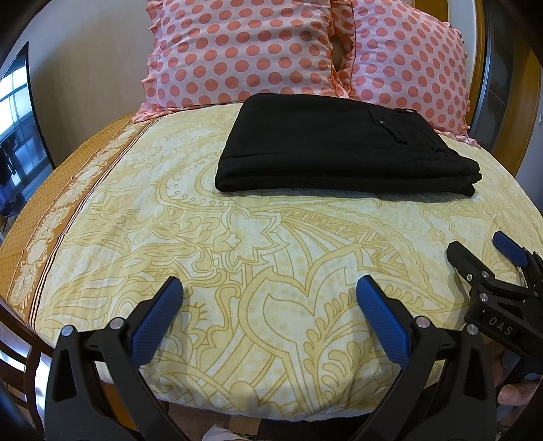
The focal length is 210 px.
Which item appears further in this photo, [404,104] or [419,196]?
[404,104]

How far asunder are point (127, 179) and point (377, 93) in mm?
500

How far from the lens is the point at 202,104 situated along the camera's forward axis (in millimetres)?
389

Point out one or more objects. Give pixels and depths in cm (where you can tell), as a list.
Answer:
- yellow patterned bedsheet (272, 254): 13.3 cm
- dark screen (17, 129)
- black pants (336, 146)

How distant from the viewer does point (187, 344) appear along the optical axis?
92mm

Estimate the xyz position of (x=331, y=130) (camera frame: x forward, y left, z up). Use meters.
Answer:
(0.229, -0.072, 0.112)

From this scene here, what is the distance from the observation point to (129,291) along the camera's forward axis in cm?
10.9

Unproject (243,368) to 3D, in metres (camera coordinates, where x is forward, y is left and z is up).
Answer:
(0.086, 0.014, -0.074)

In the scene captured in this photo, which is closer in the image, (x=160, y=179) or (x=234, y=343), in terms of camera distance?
(x=234, y=343)

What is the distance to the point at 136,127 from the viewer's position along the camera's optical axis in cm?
34.2

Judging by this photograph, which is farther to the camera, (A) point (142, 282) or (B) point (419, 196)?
(B) point (419, 196)

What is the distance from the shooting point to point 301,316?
10.5cm

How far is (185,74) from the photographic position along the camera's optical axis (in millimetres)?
332

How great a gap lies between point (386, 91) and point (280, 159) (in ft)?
1.302

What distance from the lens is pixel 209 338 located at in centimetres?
9.6

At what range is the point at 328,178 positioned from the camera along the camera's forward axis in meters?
0.165

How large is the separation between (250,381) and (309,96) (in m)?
0.357

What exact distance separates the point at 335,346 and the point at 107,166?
34.8cm
